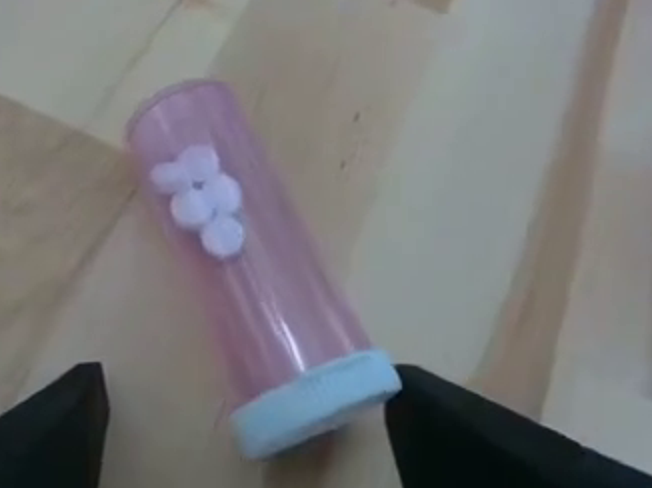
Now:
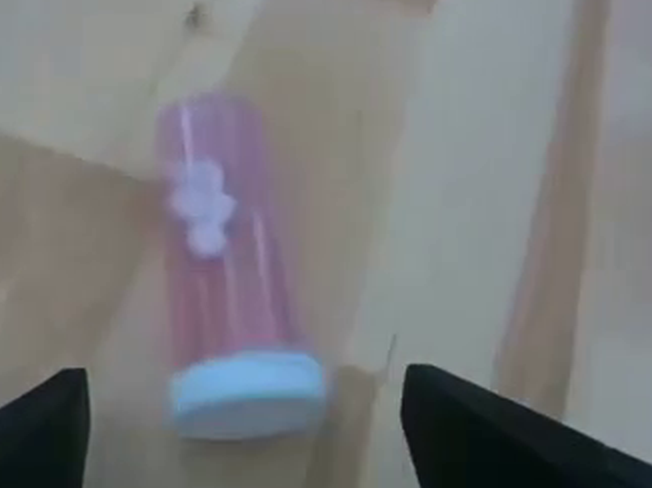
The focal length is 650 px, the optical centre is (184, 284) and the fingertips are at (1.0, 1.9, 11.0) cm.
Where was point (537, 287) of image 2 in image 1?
[521, 311]
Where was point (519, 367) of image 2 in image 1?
[494, 390]
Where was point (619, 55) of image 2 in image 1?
[624, 84]
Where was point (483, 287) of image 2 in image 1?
[467, 304]
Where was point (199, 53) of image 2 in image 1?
[195, 24]
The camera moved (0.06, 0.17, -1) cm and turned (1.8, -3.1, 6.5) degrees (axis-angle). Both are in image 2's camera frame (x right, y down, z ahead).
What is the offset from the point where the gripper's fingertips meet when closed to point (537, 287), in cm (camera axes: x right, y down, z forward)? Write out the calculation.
In image 1: (521, 311)
Lens distortion: small
With the camera's turn undone = (521, 311) rotated by (-1.8, 3.1, -6.5) degrees = (569, 291)
Shift in x = 569 − 537 = 32 px
Pixels from centre = 569 − 184 = 385 px
Depth = (focal length × move right − pixels from centre × move ahead) / shift = (650 × 0.06 − 385 × (-1)) / 32 = (39 − (-385)) / 32 = 424 / 32 = 13.2 cm
Right of the camera = (x − centre x) × depth / focal length = (537 − 184) × 13.2 / 650 = 7.2 cm
Down from the camera = (y − centre y) × depth / focal length = (287 − 284) × 13.2 / 650 = 0.1 cm
From the fingertips = (right, down, depth) − fingertips = (7.2, 0.1, 13.2) − (1.0, 1.9, 11.0) = (6.2, -1.8, 2.2) cm
Between the fingers? no
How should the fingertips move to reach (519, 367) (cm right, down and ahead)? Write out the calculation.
In image 1: (494, 390)
Lens distortion: small
With the camera's turn undone = (494, 390) rotated by (-1.8, 3.1, -6.5) degrees = (552, 375)
Shift in x = 552 − 519 = 33 px
Pixels from centre = 552 − 184 = 368 px
Depth = (focal length × move right − pixels from centre × move ahead) / shift = (650 × 0.06 − 368 × (-1)) / 33 = (39 − (-368)) / 33 = 407 / 33 = 12.3 cm
Right of the camera = (x − centre x) × depth / focal length = (519 − 184) × 12.3 / 650 = 6.3 cm
Down from the camera = (y − centre y) × depth / focal length = (367 − 284) × 12.3 / 650 = 1.6 cm
From the fingertips = (right, down, depth) − fingertips = (6.3, 1.6, 12.3) − (1.0, 1.9, 11.0) = (5.3, -0.3, 1.3) cm
Between the fingers? no
